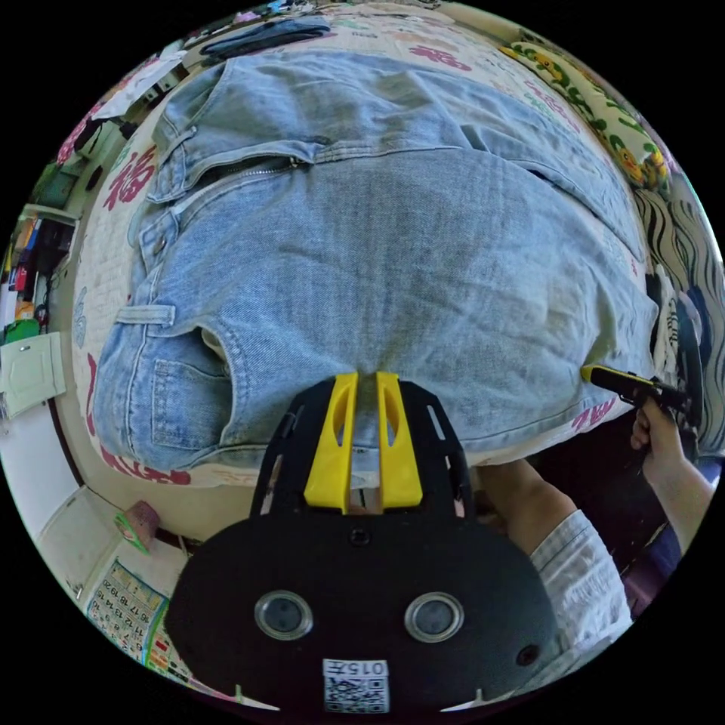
Tell me the distance from the camera to the spot at pixel (202, 226). Tell me briefly.
Approximately 4.4 inches.
Can you see whether the spot at pixel (473, 353) or the spot at pixel (426, 203) is farther from the camera? Tell me briefly.
The spot at pixel (473, 353) is more distant.
So how far away from us is the spot at pixel (464, 202) in this picture? Tell me briefly.
It's roughly 4.5 inches from the lens.
Range to the spot at pixel (412, 418)? Tell me briefly.
3.6 inches from the camera.
I want to know how far the spot at pixel (532, 260) is from the camera. Tell me briefly.
Roughly 5.6 inches.
What distance separates the spot at pixel (419, 189) from the camera? Tell me briefly.
4.4 inches from the camera.
Measure the straight-line distance from the spot at pixel (464, 202) to the spot at pixel (202, 226). Tell me briefly.
I'd say 7.9 inches.
